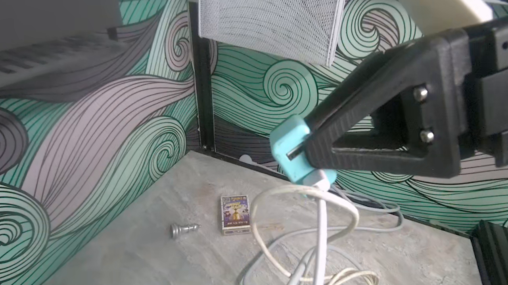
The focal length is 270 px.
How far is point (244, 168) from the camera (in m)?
0.691
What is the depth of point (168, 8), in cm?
55.2
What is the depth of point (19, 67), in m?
0.240
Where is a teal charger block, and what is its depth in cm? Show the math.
Position in the image: (290, 134)
Opposite edges: (279, 125), (312, 171)
Size in the image = sqrt((312 - 279)**2 + (171 - 125)**2) = 57 px
True size ~ 3.2 cm
Depth = focal length * true size / size in the image = 270 * 3.2 / 57 = 15.2 cm
